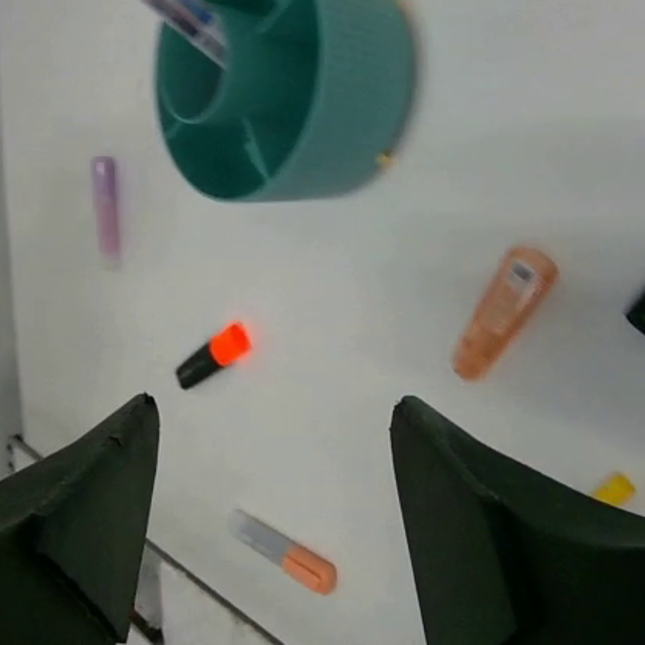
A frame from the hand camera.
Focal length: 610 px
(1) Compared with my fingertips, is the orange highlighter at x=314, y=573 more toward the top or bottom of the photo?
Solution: The orange highlighter at x=314, y=573 is nearer the bottom of the photo than the fingertips.
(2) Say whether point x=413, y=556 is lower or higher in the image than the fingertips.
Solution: Point x=413, y=556 is lower in the image.
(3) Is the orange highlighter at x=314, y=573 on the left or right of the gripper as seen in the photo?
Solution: The answer is right.
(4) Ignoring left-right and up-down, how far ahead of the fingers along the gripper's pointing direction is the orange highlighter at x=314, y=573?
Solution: Close to 0.08 m.
